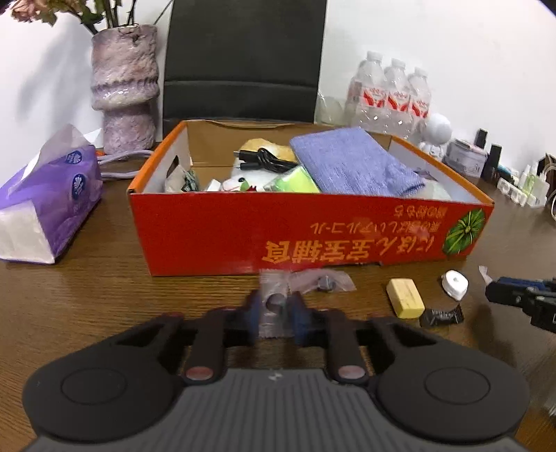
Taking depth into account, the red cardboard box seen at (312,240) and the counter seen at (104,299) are 0.160 m apart.
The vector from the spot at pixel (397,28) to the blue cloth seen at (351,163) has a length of 0.463 m.
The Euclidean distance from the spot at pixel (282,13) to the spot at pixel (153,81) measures 0.247 m.
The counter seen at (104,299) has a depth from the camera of 0.157 m.
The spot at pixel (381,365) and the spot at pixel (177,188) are 0.200 m apart.
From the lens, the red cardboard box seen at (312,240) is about 0.180 m away.
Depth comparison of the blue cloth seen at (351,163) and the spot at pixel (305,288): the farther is the blue cloth seen at (351,163).
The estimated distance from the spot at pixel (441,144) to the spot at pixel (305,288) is 0.571 m.
